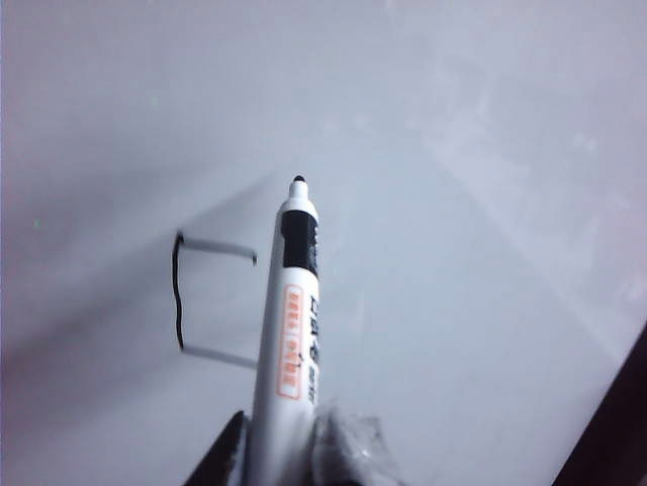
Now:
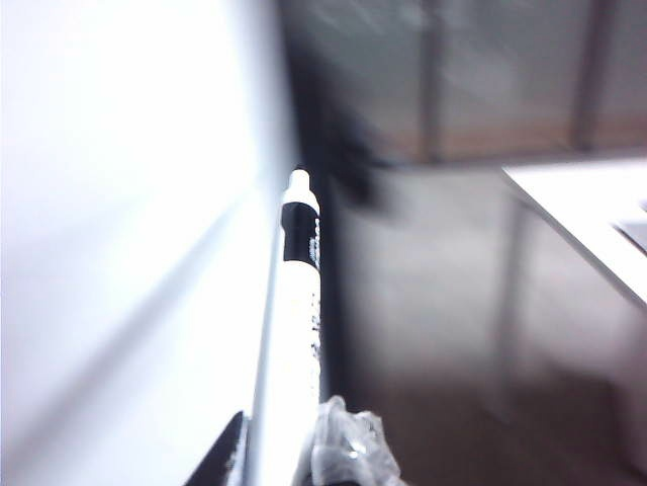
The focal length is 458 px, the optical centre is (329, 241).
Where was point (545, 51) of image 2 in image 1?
out of view
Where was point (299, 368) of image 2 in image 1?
moved
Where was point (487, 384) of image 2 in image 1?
out of view
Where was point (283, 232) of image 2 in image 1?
moved
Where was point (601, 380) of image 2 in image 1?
out of view
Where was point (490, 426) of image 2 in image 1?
out of view
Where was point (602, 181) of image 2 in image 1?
out of view
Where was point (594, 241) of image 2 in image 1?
out of view
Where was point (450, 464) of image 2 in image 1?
out of view
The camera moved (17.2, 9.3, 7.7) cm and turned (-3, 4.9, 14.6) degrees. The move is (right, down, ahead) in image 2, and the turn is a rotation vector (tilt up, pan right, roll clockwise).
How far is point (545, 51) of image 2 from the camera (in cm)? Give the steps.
Match in image 1: out of view, so can't triangulate
Depth by eye ≈ 244.0 cm
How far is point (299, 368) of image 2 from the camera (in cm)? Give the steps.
Match in image 1: it moved, so can't triangulate
Depth by eye ≈ 10.0 cm
